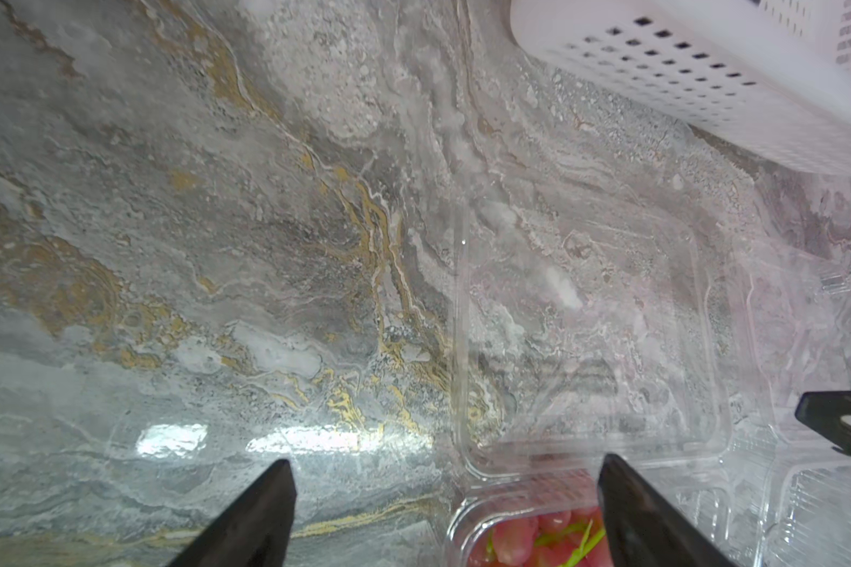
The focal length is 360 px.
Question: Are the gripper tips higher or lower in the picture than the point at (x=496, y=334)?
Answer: Lower

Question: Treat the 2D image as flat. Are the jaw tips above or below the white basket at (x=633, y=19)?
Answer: Below

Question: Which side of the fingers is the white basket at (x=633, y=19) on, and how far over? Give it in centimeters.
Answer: Right by 6.6 centimeters

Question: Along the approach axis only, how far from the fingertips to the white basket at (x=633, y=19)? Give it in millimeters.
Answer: 90 millimeters

